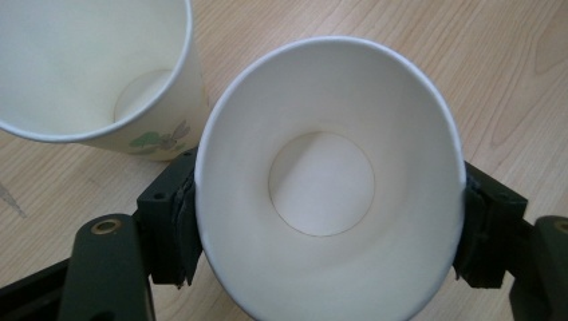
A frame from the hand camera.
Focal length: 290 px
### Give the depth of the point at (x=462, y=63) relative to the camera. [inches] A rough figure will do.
Approximately 7in.

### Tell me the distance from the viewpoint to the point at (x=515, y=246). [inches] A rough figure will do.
Depth: 3in.

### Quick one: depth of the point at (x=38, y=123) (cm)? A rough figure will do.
Roughly 10cm.

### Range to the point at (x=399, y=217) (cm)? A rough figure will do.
The point at (x=399, y=217) sits about 10cm away.

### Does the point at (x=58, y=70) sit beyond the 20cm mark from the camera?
Nope.

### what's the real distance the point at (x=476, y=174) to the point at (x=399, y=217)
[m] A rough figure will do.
Approximately 0.03m.

